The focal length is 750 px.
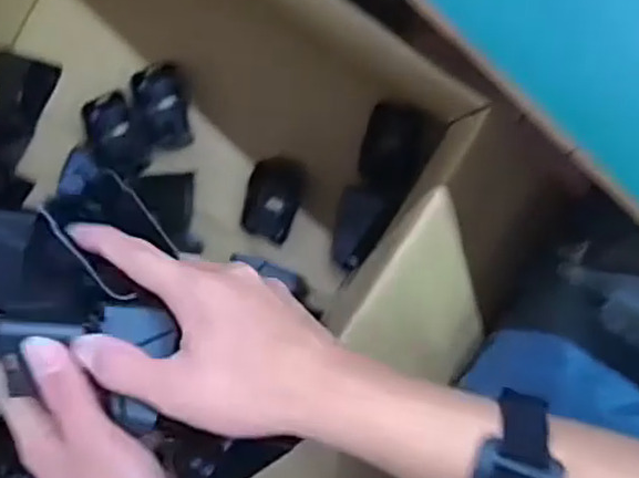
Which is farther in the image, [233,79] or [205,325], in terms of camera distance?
[233,79]

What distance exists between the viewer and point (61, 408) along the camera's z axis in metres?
0.35

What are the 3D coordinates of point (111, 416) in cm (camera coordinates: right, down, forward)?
(-9.9, 8.5, 35.4)

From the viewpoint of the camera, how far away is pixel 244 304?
1.123 ft

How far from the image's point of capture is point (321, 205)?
2.146 ft

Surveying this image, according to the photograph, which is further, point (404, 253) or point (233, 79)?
point (233, 79)

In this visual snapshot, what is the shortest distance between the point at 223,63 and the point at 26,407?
0.36 m

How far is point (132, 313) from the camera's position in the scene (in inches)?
14.38

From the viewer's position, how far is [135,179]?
63.2cm

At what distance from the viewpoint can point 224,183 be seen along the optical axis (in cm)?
63.1

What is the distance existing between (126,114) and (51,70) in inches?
2.92

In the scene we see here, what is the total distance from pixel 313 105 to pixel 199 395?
0.36 m

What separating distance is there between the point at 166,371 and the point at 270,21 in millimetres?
371

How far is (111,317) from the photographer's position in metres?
0.36

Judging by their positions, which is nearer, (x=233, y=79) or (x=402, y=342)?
(x=402, y=342)

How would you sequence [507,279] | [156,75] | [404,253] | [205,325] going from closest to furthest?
[205,325] < [404,253] < [507,279] < [156,75]

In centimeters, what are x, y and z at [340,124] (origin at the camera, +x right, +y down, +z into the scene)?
(1.8, -9.7, 64.1)

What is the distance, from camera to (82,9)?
24.59 inches

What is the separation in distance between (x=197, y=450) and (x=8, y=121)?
15.04 inches

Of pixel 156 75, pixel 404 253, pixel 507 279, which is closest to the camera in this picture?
pixel 404 253

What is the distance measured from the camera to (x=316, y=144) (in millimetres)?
648

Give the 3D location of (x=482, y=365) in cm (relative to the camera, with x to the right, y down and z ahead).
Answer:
(11.5, 9.0, 53.1)

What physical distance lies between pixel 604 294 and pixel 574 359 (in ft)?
0.14
